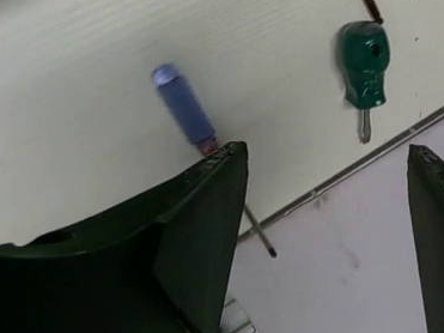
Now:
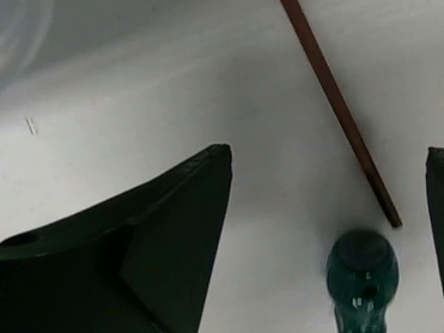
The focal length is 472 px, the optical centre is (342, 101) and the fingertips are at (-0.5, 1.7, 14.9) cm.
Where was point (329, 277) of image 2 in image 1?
[342, 51]
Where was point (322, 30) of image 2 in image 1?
out of view
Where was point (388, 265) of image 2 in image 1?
[384, 37]
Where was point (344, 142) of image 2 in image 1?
out of view
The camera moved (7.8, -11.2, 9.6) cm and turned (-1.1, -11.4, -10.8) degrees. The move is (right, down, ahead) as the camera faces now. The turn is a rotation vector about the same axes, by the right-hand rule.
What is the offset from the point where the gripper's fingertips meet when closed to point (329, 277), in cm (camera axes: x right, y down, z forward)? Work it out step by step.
Same point in image 1: (342, 51)
Lens distortion: small
With the camera's turn undone = (342, 51) rotated by (1.1, 11.4, 10.8) degrees = (447, 51)
Shift in y = 51 − 277 = -226 px
Pixels from centre = 51 − 101 = -50 px
Depth = (focal length × move down − pixels from centre × move ahead) ÷ shift = (472 × (-11.2) − (-50) × 9.6) ÷ (-226) = (-5286.4 − (-480)) ÷ (-226) = -4806.4 ÷ (-226) = 21.3 cm
Right of the camera = (x − centre x) × depth ÷ focal length = (329 − 342) × 21.3 ÷ 472 = -0.6 cm
Down from the camera = (y − centre y) × depth ÷ focal length = (277 − 101) × 21.3 ÷ 472 = 7.9 cm
From the fingertips = (right, down, depth) − fingertips = (-0.6, 7.9, 21.3) − (-0.5, 1.7, 14.9) = (-0.1, 6.2, 6.4) cm
If I closed now, would that point be between the fingertips? no
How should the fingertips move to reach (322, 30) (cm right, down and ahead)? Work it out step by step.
Same point in image 1: out of view, so can't triangulate
Depth by eye ≈ 18.5 cm
Right of the camera = (x − centre x) × depth ÷ focal length = (322 − 342) × 18.5 ÷ 472 = -0.8 cm
Down from the camera = (y − centre y) × depth ÷ focal length = (30 − 101) × 18.5 ÷ 472 = -2.8 cm
From the fingertips = (right, down, depth) − fingertips = (-0.8, -2.8, 18.5) − (-0.5, 1.7, 14.9) = (-0.3, -4.5, 3.6) cm
If I closed now, would that point be between the fingertips? no
